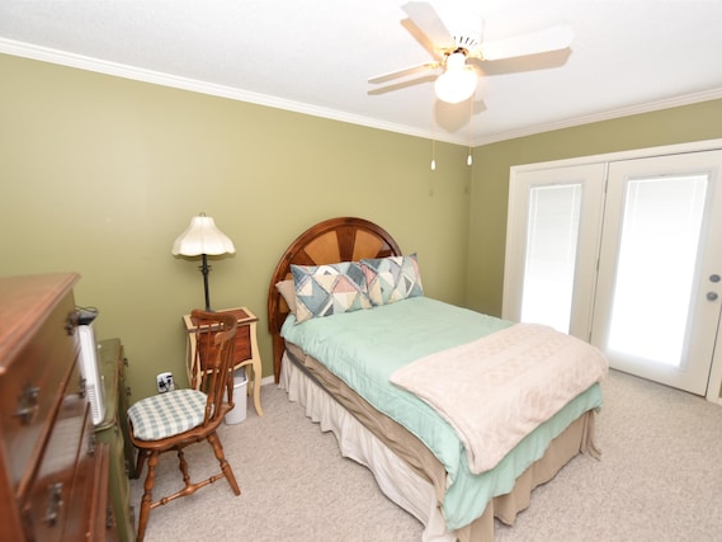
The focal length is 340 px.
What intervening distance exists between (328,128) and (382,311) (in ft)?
5.61

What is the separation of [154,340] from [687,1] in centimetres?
355

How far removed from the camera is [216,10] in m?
1.59

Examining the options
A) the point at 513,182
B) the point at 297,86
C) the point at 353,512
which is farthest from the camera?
the point at 513,182

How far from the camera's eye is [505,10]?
1547 mm

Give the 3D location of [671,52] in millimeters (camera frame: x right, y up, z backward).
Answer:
(1806, 1268, -1906)

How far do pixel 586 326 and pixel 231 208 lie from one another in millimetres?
3488

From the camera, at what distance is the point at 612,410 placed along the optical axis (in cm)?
254

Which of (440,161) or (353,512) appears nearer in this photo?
(353,512)

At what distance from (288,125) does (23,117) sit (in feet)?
5.33

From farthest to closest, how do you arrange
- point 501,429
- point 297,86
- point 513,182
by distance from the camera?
point 513,182, point 297,86, point 501,429

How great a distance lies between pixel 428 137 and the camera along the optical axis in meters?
3.72

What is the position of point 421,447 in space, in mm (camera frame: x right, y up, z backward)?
(278, -800, -1517)

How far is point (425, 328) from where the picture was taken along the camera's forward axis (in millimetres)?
2372

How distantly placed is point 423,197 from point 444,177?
422 millimetres

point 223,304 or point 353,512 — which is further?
point 223,304

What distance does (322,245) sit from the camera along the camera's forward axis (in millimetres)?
3088

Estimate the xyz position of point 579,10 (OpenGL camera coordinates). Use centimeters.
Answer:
(102, 122, -155)

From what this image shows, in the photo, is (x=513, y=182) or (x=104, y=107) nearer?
(x=104, y=107)

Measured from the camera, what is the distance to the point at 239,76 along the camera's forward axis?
2321 millimetres

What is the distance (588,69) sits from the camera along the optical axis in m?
2.13

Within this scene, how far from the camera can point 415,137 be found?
3.62m

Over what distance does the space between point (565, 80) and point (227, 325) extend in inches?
108
